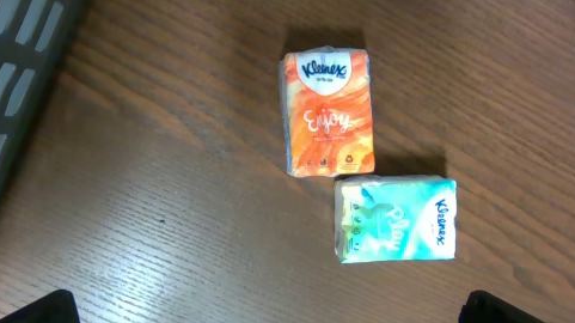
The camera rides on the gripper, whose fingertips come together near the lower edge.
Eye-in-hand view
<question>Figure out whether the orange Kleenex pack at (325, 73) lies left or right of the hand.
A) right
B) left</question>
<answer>A)</answer>
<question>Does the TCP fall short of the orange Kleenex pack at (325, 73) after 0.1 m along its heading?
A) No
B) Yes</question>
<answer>B)</answer>
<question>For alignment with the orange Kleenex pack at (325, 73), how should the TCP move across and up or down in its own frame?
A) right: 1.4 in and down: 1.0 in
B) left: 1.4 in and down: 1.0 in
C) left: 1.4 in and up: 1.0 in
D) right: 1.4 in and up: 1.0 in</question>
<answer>D)</answer>
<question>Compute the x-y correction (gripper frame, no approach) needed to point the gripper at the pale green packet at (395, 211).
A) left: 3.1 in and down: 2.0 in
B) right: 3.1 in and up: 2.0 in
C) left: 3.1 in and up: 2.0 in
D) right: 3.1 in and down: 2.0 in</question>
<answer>D)</answer>
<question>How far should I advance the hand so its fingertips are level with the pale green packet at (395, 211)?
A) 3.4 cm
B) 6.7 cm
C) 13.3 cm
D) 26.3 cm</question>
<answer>C)</answer>
